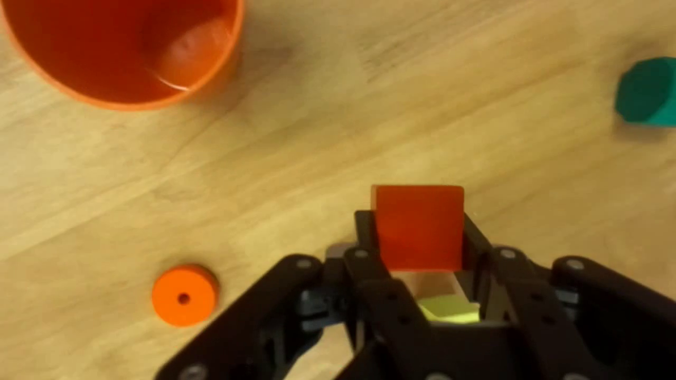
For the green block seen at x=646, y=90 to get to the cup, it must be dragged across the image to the left.
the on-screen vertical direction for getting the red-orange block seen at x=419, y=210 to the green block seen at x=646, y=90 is up
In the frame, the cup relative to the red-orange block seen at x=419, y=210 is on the left.
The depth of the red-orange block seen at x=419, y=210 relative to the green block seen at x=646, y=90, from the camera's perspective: closer.
